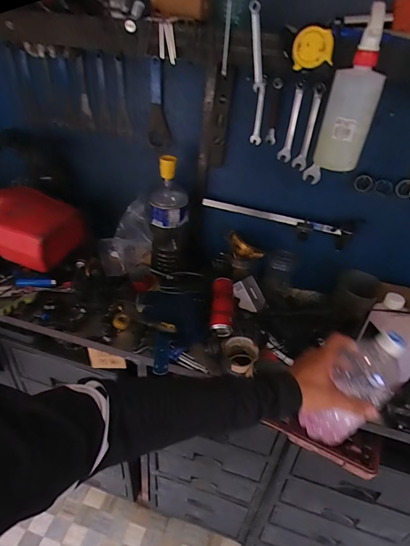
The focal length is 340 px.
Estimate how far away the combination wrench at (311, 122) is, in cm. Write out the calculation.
Edge pixels: (323, 83), (298, 168)
Actual span across the line of sight ≈ 20.2 cm
Span in pixels = sqrt((323 - 298)^2 + (168 - 83)^2) = 89 px
Distance from the camera = focal length * actual span / span in pixels = 340 * 20.2 / 89 = 77.2 cm
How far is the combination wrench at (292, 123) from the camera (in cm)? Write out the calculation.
Edge pixels: (303, 84), (282, 160)
Actual span across the line of sight ≈ 18.3 cm
Span in pixels = sqrt((303 - 282)^2 + (160 - 84)^2) = 79 px
Distance from the camera = focal length * actual span / span in pixels = 340 * 18.3 / 79 = 78.8 cm
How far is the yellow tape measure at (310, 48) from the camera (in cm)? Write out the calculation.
Edge pixels: (312, 25), (312, 69)
Actual span across the line of sight ≈ 6.7 cm
Span in pixels = 69 - 25 = 44 px
Distance from the camera = focal length * actual span / span in pixels = 340 * 6.7 / 44 = 51.8 cm
